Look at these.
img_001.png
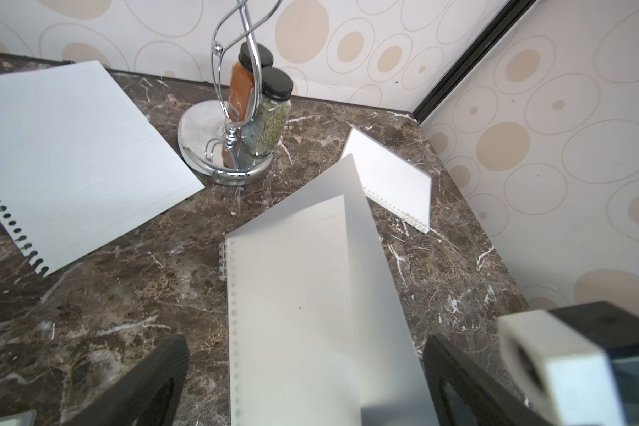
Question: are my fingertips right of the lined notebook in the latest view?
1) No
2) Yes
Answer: 2

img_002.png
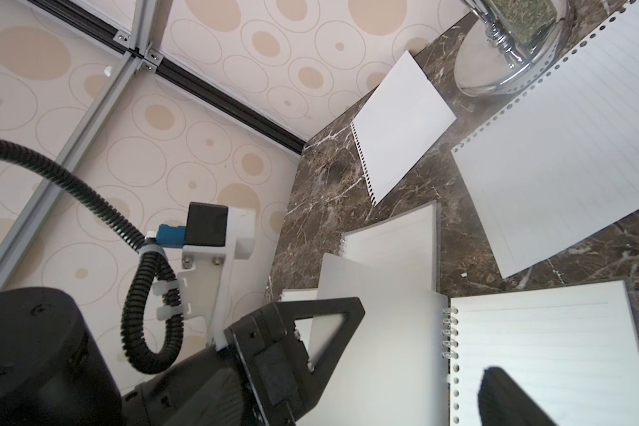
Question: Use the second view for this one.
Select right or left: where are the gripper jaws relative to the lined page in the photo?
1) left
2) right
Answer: 1

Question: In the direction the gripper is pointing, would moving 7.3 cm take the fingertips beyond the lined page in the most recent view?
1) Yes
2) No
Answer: 2

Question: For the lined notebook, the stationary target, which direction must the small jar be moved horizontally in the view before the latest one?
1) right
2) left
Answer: 2

